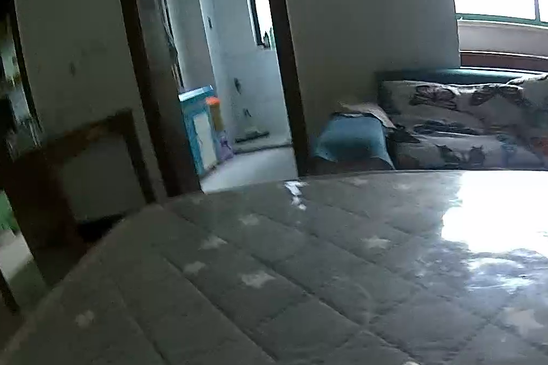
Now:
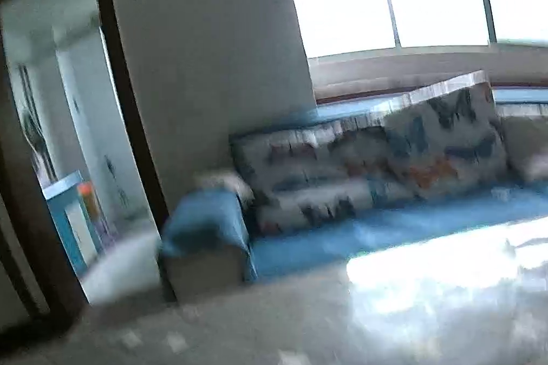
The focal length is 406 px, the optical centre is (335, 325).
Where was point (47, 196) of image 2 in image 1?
[181, 99]
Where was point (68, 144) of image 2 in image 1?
[198, 57]
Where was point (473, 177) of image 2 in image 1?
out of view
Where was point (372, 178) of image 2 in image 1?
[504, 139]
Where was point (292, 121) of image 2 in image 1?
[435, 72]
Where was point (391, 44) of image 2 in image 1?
[532, 17]
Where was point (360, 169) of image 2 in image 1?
[494, 128]
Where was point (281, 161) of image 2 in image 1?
[424, 105]
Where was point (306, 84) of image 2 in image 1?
[453, 41]
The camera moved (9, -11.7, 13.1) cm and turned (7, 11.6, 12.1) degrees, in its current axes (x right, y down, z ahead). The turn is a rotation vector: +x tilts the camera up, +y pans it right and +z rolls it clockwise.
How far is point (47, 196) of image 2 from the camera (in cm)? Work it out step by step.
Match in image 1: (181, 99)
Lens distortion: too large to triangulate
Estimated depth ≈ 215.2 cm
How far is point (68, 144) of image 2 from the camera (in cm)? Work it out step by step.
Match in image 1: (198, 57)
Lens distortion: too large to triangulate
Estimated depth ≈ 306.3 cm
